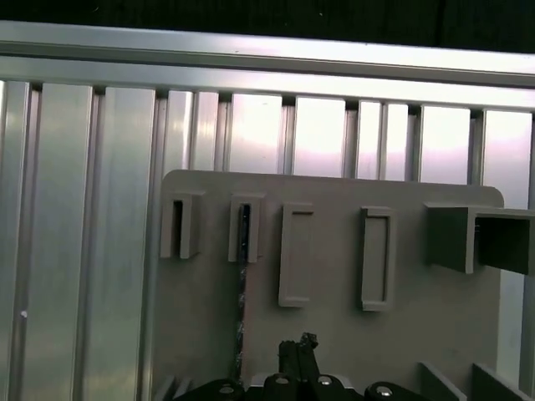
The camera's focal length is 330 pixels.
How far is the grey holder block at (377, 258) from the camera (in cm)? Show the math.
Actual span ≈ 5.7 cm
Edges: (376, 311), (379, 207)
Span in the image = √((379 - 376)² + (311 - 207)²) = 104 px
Distance = focal length · actual span / span in the image = 330 · 5.7 / 104 = 18.1 cm
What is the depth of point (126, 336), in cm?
20.2
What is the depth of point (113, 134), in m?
0.20
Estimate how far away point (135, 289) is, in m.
0.20
